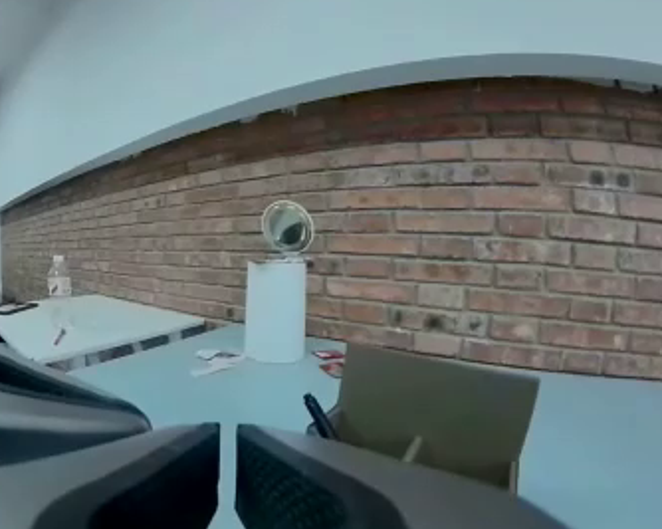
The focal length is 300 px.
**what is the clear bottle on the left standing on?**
a white table

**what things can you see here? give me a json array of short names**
["brick wall", "white cylinder with round lid open", "open box", "black pen-like object", "clear bottle", "tables", "red and white packets", "gripper fingers"]

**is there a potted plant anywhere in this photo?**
no, there's no potted plant in view.

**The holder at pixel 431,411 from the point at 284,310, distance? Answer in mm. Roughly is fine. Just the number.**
408

